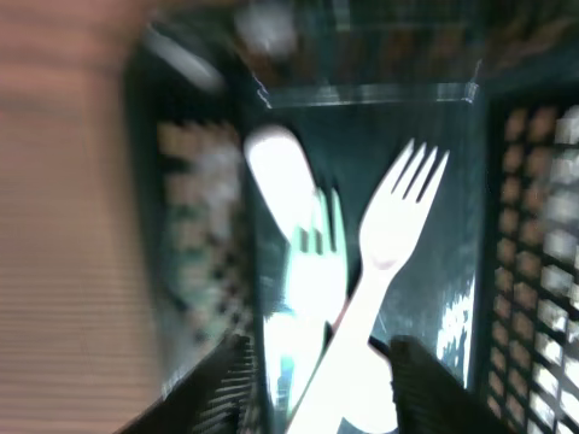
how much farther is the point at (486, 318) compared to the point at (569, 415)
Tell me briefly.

53 mm behind.

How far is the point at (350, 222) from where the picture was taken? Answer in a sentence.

The point at (350, 222) sits about 174 mm away.

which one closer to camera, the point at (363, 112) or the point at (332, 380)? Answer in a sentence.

The point at (363, 112) is nearer the lens.

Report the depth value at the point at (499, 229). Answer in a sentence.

Its depth is about 156 mm.

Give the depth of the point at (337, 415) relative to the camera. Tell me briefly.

Maybe 194 mm.

